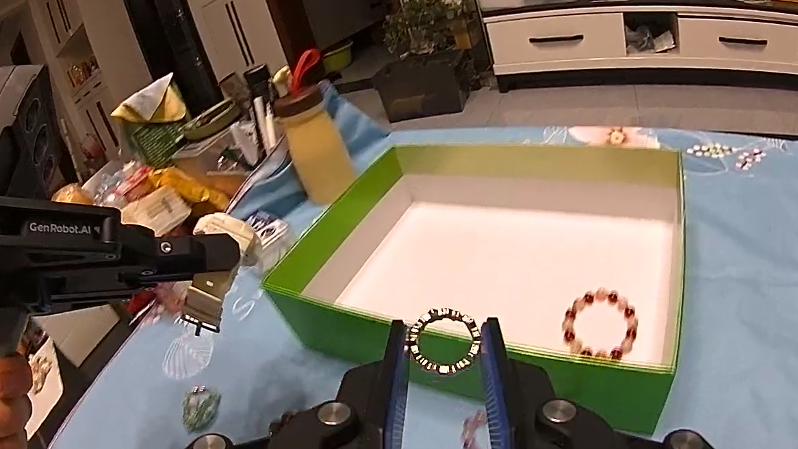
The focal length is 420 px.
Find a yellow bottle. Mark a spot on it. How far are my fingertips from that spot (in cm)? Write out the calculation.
Where the fingertips would meet: at (451, 341), depth ≈ 12.9 cm
Yellow bottle: at (319, 155), depth ≈ 48.3 cm
Forward = object depth - fingertip depth = 48.3 - 12.9 = 35.4 cm
Right of the fingertips ≈ -15.4 cm
Down from the fingertips ≈ -12.0 cm
Distance = √(forward² + right² + down²) = √(35.4² + (-15.4)² + (-12.0)²) = 40.4 cm
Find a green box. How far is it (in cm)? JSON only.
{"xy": [551, 185], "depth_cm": 36.7}
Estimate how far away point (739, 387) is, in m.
0.203
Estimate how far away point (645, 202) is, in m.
0.335
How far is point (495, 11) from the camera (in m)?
1.645
